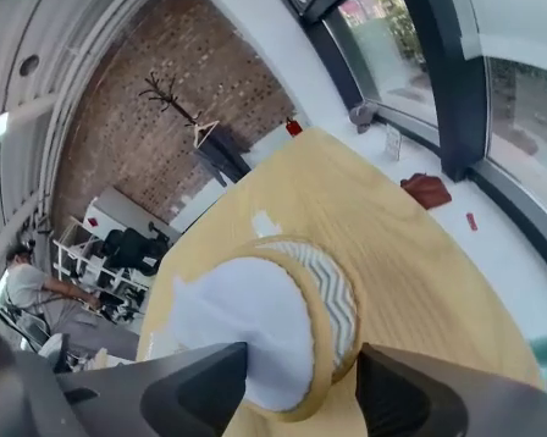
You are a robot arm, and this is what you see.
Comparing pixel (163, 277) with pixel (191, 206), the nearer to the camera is pixel (163, 277).
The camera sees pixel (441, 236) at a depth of 10.0cm.
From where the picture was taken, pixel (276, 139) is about 236.2cm away.
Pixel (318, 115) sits 117.9cm from the camera.
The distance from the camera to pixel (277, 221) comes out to 24.2cm.
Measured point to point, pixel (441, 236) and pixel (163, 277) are 59.1cm apart.
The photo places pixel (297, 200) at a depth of 24.3cm.
